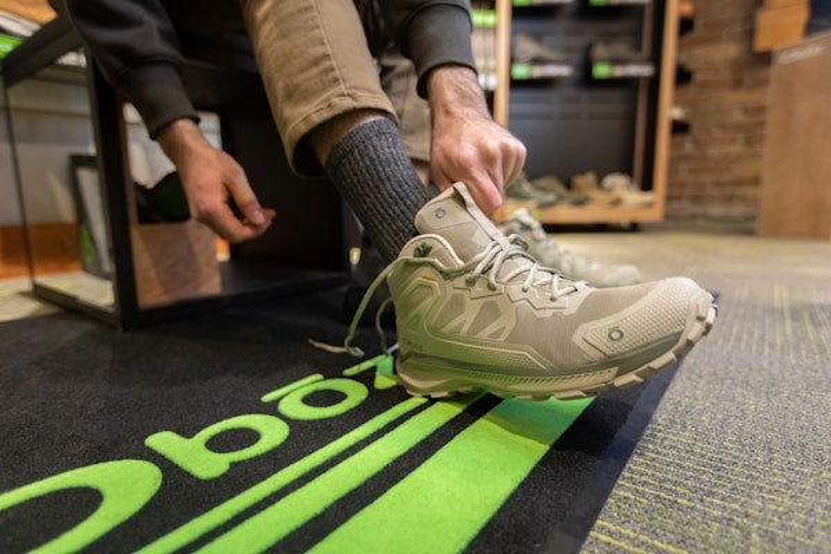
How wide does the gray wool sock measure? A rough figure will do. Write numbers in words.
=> seventy-eight millimetres
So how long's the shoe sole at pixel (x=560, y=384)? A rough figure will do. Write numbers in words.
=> two hundred sixty-five millimetres
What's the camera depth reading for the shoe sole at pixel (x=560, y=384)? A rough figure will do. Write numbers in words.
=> four hundred ninety-seven millimetres
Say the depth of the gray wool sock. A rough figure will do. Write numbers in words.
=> five hundred ninety-three millimetres
